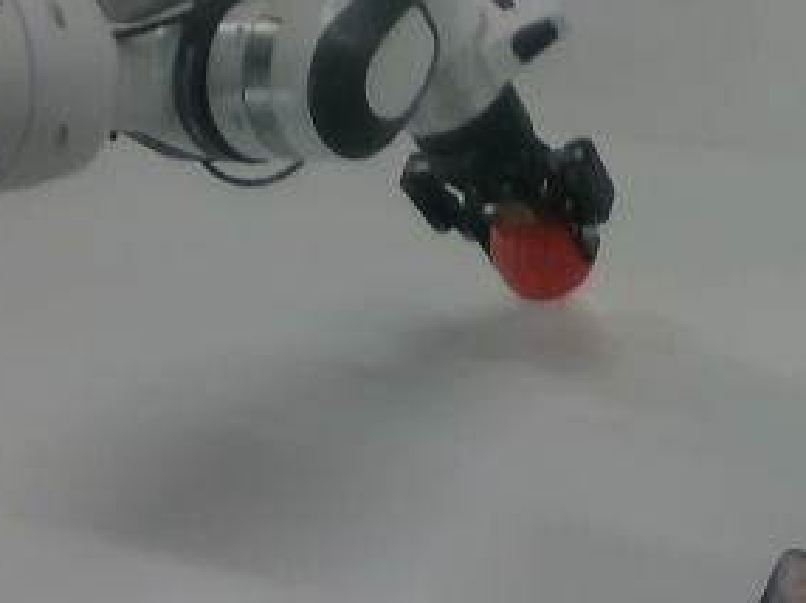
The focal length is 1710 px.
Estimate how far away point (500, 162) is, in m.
1.106
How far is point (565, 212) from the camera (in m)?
1.157
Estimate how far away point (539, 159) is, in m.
1.127
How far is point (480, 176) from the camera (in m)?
1.109
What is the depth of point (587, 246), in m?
1.184
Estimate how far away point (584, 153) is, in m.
1.125
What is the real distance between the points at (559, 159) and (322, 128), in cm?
22.5
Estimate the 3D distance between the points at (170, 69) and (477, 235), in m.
0.299
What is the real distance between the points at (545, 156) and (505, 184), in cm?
3.2
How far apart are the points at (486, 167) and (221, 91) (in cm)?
20.6
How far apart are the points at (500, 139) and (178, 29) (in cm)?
22.2
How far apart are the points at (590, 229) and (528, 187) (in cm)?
5.9
